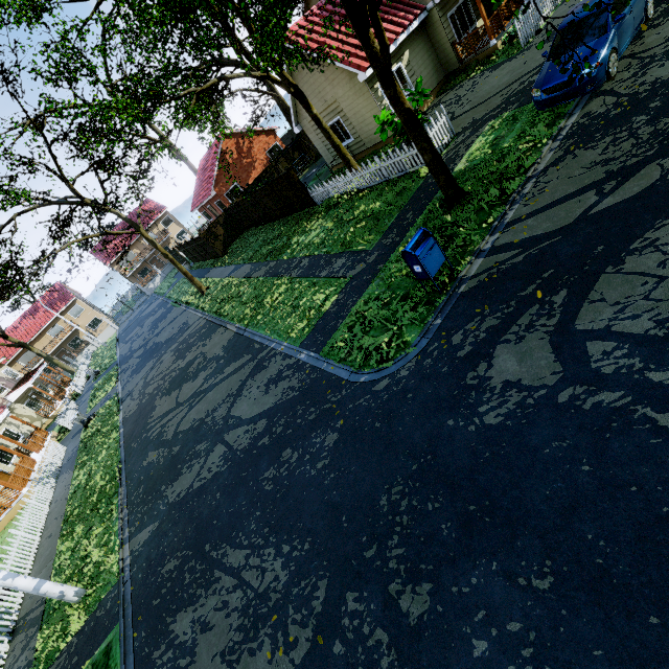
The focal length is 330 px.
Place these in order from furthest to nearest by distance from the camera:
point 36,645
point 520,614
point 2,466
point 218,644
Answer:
point 2,466 → point 36,645 → point 218,644 → point 520,614

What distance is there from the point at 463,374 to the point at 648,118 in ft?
22.0

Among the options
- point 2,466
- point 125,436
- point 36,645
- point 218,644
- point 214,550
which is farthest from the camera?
point 2,466

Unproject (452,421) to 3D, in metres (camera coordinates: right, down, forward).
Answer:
(1.84, 1.37, 5.24)

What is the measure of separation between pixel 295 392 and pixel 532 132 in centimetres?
970

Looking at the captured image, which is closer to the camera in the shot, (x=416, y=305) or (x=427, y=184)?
(x=416, y=305)

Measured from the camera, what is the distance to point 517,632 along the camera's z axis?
3314 millimetres

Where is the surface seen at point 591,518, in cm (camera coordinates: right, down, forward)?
(269, 194, 351)

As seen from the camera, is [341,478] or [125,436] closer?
[341,478]

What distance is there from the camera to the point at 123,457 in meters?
13.4

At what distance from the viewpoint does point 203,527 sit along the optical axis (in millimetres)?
7426

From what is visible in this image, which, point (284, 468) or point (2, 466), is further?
point (2, 466)

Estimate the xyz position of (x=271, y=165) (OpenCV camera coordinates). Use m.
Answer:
(-5.50, -14.68, 29.09)

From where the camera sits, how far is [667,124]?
20.9 ft

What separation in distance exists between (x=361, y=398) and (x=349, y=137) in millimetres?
17307

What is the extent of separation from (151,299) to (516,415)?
1904 inches

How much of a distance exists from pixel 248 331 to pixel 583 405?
37.9 ft

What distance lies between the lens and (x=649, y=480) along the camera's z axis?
3.42 meters

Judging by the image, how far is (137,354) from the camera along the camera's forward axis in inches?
1000

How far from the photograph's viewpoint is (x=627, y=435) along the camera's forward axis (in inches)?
148

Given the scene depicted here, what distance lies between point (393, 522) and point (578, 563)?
86.5 inches

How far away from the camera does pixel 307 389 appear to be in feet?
27.2

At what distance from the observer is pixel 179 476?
31.4 ft
